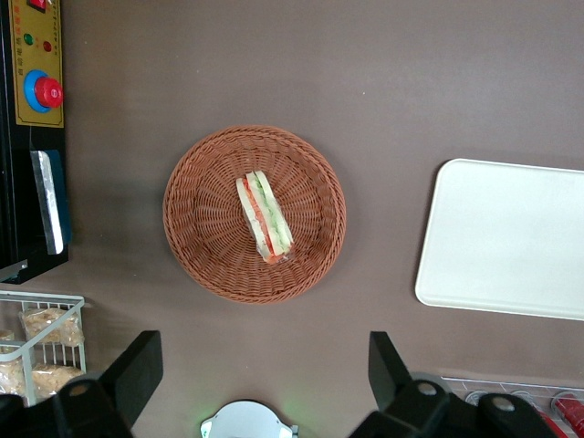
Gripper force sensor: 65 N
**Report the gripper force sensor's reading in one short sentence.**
The gripper force sensor reads 65 N.

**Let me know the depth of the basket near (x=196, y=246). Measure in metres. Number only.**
0.61

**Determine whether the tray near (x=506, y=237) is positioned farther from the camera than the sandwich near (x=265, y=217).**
Yes

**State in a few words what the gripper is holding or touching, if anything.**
Nothing

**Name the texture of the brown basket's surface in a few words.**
Woven wicker

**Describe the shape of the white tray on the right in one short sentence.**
It is a rectangle with rounded corners.

